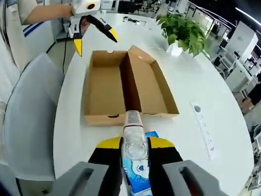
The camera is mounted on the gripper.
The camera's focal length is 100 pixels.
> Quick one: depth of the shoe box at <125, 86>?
Roughly 41.8 centimeters
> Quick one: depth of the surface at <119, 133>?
Roughly 31.7 centimeters
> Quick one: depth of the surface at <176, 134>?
Roughly 34.1 centimeters
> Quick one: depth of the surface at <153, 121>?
Roughly 35.9 centimeters
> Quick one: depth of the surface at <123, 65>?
Roughly 45.4 centimeters
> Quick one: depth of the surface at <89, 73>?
Roughly 36.5 centimeters
